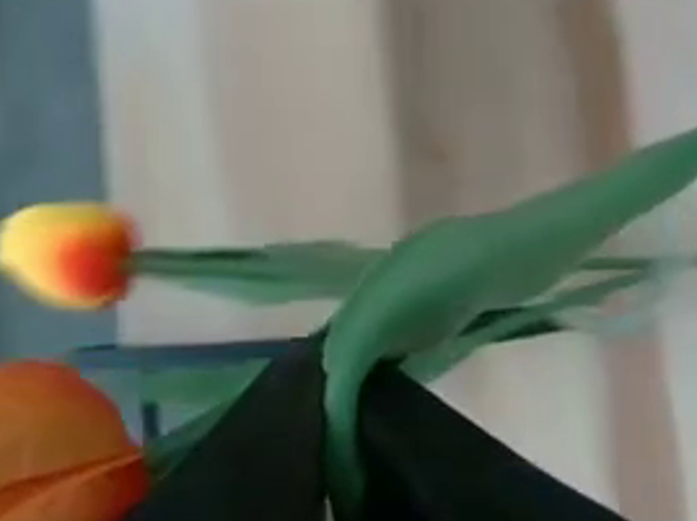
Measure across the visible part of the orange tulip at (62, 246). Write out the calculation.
Actual size ≈ 3.1 cm
Edges: (62, 203), (62, 304)
Size in pixels = 304 - 203 = 101 px
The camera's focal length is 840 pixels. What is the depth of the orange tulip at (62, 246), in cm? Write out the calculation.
Depth = focal length × actual size / size in pixels = 840 × 3.1 / 101 = 25.8 cm
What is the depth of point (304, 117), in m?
0.346
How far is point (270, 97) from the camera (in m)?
0.360
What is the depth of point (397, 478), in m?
0.071
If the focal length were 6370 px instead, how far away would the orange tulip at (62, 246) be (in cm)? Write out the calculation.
Depth = focal length × actual size / size in pixels = 6370 × 3.1 / 101 = 195.5 cm
